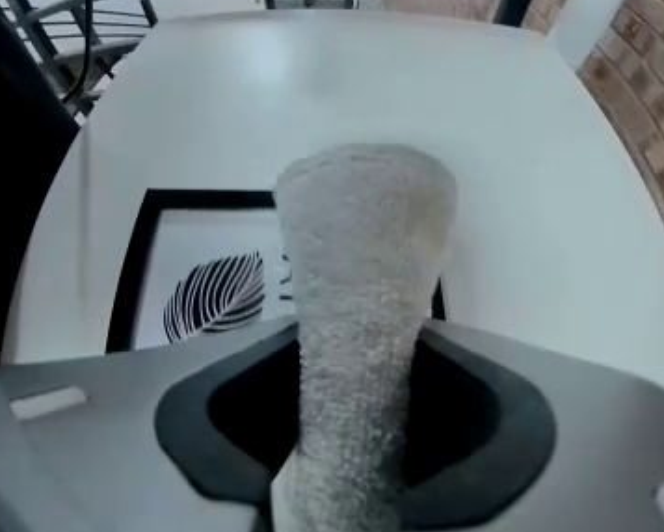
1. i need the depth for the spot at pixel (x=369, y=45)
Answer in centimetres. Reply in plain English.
The spot at pixel (x=369, y=45) has a depth from the camera of 24 cm.
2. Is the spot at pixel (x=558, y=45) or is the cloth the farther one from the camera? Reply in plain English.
Of the spot at pixel (x=558, y=45) and the cloth, the more distant from the viewpoint is the spot at pixel (x=558, y=45).
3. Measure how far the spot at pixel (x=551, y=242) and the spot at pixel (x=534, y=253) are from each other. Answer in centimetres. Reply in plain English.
The spot at pixel (x=534, y=253) lies at a distance from the spot at pixel (x=551, y=242) of about 2 cm.
